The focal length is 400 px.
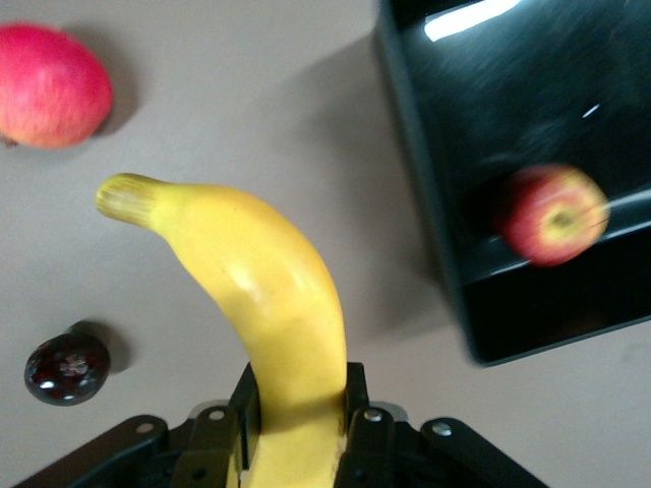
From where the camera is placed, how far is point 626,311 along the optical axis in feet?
0.879

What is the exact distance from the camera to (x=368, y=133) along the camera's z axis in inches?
12.23

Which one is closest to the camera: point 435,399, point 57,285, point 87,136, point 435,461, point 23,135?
point 435,461

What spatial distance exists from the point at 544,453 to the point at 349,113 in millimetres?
412

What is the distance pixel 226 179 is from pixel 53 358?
0.203 m

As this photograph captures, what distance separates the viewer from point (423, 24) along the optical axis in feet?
0.932

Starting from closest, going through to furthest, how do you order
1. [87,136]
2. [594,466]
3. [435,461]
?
1. [435,461]
2. [87,136]
3. [594,466]

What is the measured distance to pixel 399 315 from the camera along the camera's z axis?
1.195 feet

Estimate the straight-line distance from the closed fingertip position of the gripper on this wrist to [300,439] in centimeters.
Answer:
2.7

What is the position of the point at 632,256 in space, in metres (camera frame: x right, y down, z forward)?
(0.249, 0.007, 0.320)

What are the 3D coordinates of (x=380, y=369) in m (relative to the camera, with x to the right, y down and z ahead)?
(0.051, 0.118, 0.383)

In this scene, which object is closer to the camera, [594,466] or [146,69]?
[146,69]

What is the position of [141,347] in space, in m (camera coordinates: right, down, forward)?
(-0.176, 0.093, 0.368)

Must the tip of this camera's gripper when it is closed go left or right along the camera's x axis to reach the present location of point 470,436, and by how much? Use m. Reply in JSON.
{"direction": "right", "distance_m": 0.049}

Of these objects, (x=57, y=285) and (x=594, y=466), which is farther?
(x=594, y=466)

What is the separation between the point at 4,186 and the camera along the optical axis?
1.042 ft

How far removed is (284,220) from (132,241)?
24.6cm

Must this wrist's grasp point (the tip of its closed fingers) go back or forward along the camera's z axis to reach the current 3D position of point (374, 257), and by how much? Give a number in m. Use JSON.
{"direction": "forward", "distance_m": 0.181}

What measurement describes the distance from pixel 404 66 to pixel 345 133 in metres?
0.065

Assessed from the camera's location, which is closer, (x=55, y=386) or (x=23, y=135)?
(x=23, y=135)

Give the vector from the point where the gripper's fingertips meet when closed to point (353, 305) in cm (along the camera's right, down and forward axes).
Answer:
(3.3, -1.0, 19.6)

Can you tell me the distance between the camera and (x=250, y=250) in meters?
0.130

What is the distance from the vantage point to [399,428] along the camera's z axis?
0.386ft

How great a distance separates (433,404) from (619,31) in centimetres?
35.4

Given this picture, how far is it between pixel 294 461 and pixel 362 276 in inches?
8.72

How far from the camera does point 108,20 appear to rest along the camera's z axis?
11.02 inches

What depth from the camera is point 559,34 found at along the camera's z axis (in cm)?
28.8
